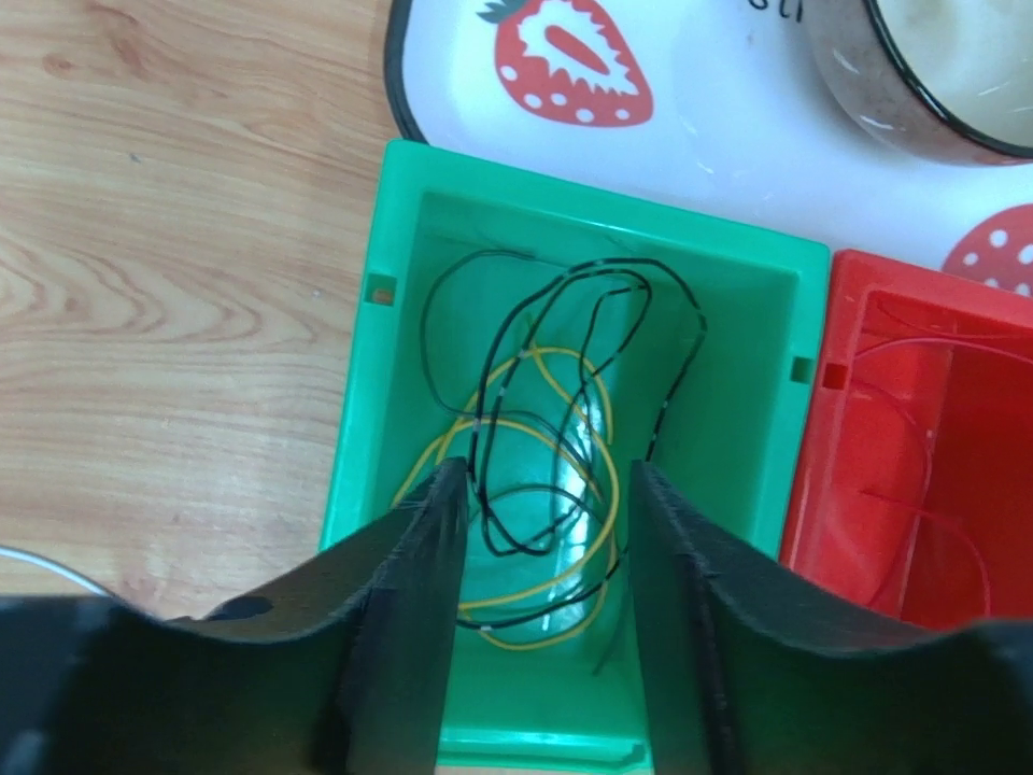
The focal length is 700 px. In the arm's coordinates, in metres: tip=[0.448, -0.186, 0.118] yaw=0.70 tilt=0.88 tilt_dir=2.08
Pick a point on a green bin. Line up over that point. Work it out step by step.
Green bin: at (543, 706)
Spot straight below the gripper: (484, 443)
Error right in the image: about 0.016 m
Error up in the image: about -0.084 m
Image right, in the arm's axes = (cos(yaw), sin(yaw)) = (cos(0.70), sin(0.70)) = (0.765, 0.644)
Image up, in the arm's axes = (-sin(yaw), cos(yaw)) = (-0.644, 0.765)
Move = error right * image right + error up * image up = 0.016 * (0.765, 0.644) + (-0.084) * (-0.644, 0.765) = (0.066, -0.054) m
Goal = tip + move = (0.448, -0.186) + (0.066, -0.054) = (0.514, -0.240) m
Distance to move = sqrt(0.066^2 + (-0.054)^2) = 0.085 m
Lined up to begin with (within 0.02 m)? 0.085 >= 0.02, so no
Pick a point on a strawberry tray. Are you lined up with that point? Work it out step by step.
Strawberry tray: at (639, 98)
Spot straight below the gripper: (484, 443)
Error right in the image: about 0.053 m
Error up in the image: about 0.124 m
Image right, in the arm's axes = (cos(yaw), sin(yaw)) = (cos(0.70), sin(0.70)) = (0.765, 0.644)
Image up, in the arm's axes = (-sin(yaw), cos(yaw)) = (-0.644, 0.765)
Move = error right * image right + error up * image up = 0.053 * (0.765, 0.644) + 0.124 * (-0.644, 0.765) = (-0.039, 0.129) m
Goal = tip + move = (0.448, -0.186) + (-0.039, 0.129) = (0.409, -0.057) m
Distance to move = sqrt((-0.039)^2 + 0.129^2) = 0.135 m
Lined up (within 0.02 m)? 0.135 >= 0.02, so no
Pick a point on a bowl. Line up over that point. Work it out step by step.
Bowl: at (984, 82)
Spot straight below the gripper: (484, 443)
Error right in the image: about 0.183 m
Error up in the image: about 0.137 m
Image right, in the arm's axes = (cos(yaw), sin(yaw)) = (cos(0.70), sin(0.70)) = (0.765, 0.644)
Image up, in the arm's axes = (-sin(yaw), cos(yaw)) = (-0.644, 0.765)
Move = error right * image right + error up * image up = 0.183 * (0.765, 0.644) + 0.137 * (-0.644, 0.765) = (0.052, 0.223) m
Goal = tip + move = (0.448, -0.186) + (0.052, 0.223) = (0.500, 0.037) m
Distance to move = sqrt(0.052^2 + 0.223^2) = 0.229 m
Lined up to begin with (within 0.02 m)? 0.229 >= 0.02, so no
